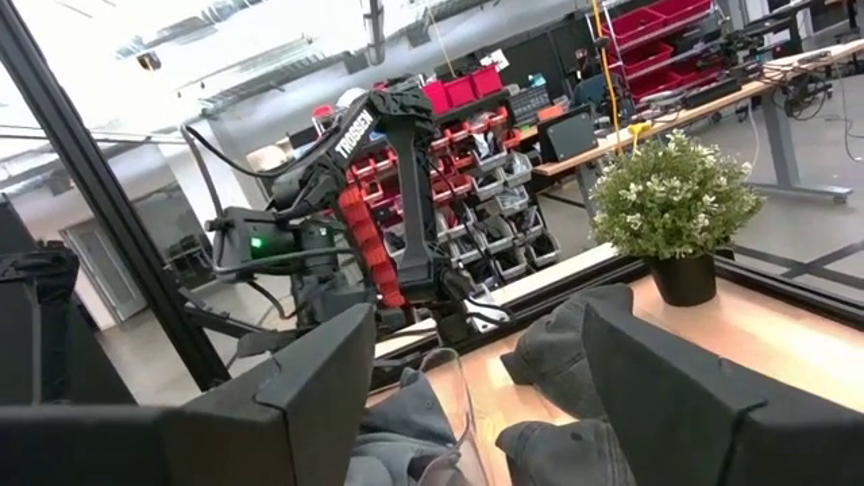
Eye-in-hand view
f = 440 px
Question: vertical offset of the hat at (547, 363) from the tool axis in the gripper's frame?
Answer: 25.1 centimetres down

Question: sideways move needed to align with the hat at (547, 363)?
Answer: 12.1 centimetres right

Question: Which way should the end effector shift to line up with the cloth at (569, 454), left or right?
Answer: right

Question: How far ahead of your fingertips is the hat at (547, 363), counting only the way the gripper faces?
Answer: 33.0 centimetres

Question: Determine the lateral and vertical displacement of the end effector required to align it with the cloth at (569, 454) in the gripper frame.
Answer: 9.8 centimetres right / 22.4 centimetres down

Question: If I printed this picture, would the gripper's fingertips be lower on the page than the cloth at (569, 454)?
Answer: no

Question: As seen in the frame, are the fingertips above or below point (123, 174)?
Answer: below

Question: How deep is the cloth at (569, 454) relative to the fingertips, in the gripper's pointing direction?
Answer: 17.1 centimetres

